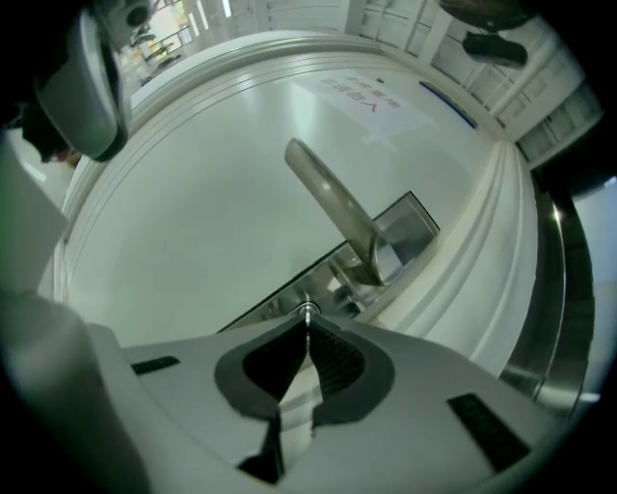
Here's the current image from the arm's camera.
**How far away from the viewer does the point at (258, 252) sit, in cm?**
15.3

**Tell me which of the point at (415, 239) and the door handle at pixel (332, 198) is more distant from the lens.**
point at (415, 239)

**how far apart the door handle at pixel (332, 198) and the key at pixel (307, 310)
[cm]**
10.0

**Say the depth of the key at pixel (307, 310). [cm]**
12.9

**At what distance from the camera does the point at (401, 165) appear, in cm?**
18.5

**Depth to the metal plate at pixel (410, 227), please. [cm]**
15.5

